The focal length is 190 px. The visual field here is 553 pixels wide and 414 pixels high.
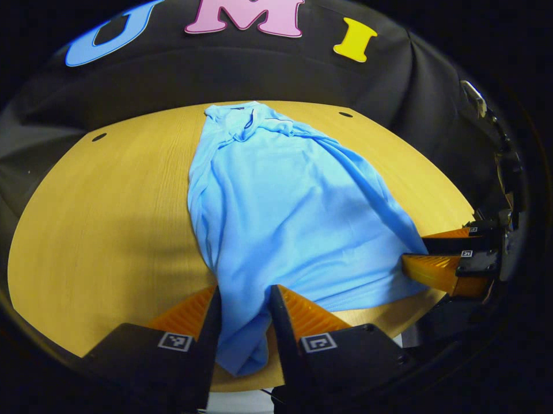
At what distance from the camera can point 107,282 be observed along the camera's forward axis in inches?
4.38

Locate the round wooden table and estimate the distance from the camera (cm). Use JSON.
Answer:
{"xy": [112, 218], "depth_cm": 16.4}

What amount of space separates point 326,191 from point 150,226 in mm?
218

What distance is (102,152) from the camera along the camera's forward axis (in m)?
0.274

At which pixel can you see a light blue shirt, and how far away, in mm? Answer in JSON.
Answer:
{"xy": [279, 201], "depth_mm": 215}

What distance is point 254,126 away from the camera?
34.5 centimetres

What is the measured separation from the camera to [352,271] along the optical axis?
0.529ft

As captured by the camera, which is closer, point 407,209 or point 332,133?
point 407,209

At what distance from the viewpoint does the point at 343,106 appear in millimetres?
665

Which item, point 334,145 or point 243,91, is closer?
point 334,145

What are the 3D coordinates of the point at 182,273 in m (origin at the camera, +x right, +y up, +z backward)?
(-0.083, -0.068, -0.141)

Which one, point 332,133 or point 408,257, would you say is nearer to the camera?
point 408,257

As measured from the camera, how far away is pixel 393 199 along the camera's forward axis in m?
0.230

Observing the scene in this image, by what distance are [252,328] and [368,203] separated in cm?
21.2

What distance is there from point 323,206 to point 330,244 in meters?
0.055

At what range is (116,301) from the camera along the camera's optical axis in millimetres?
102

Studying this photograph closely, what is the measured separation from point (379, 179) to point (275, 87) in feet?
1.706

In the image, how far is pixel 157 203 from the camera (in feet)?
0.631

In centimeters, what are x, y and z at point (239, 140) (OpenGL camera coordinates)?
(-6.3, 13.4, -30.5)
